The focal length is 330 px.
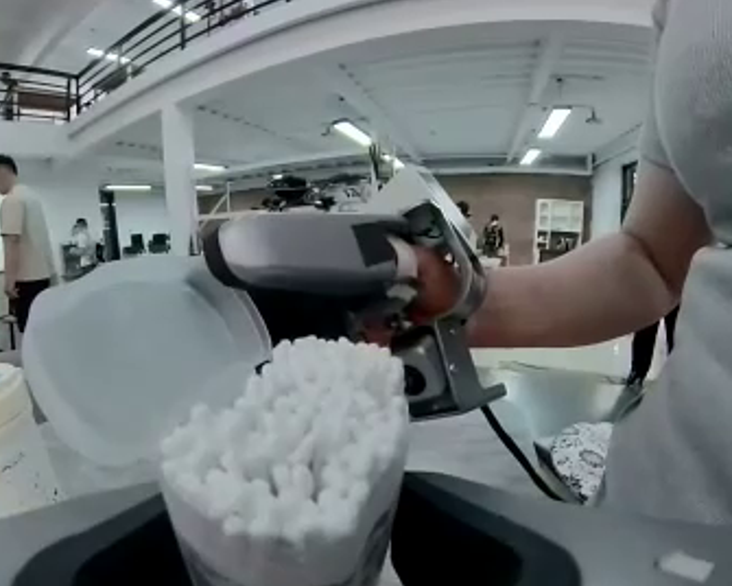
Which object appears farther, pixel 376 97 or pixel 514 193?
pixel 514 193

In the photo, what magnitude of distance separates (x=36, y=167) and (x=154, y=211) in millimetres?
2238

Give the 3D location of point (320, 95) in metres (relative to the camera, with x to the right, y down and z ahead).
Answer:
(-0.462, -2.361, 3.616)

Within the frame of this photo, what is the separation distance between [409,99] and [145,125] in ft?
10.894

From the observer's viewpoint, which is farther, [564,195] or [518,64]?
[564,195]

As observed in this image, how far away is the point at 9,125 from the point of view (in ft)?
8.127

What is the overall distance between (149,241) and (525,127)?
646.4 centimetres

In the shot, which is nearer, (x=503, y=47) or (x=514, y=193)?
(x=503, y=47)

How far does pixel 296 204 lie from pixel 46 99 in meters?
4.395

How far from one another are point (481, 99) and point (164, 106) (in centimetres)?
364.1

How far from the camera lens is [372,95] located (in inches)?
148.32

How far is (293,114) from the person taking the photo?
416.7 cm

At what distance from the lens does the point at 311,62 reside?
242.3cm

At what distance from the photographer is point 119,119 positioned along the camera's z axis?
301.7 cm

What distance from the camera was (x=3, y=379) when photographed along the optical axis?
0.152 m

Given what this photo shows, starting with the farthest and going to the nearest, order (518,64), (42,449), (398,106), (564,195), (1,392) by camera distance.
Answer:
1. (564,195)
2. (398,106)
3. (518,64)
4. (42,449)
5. (1,392)

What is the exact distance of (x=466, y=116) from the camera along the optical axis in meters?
4.477

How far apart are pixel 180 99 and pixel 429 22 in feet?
7.832

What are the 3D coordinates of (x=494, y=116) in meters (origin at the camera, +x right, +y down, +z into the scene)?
(1.868, -2.445, 4.392)

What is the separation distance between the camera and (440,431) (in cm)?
46.6

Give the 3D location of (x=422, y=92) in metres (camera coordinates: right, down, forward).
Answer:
(0.744, -2.365, 3.702)

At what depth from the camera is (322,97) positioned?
3.680 metres

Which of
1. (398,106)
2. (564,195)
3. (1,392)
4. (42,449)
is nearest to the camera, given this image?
(1,392)
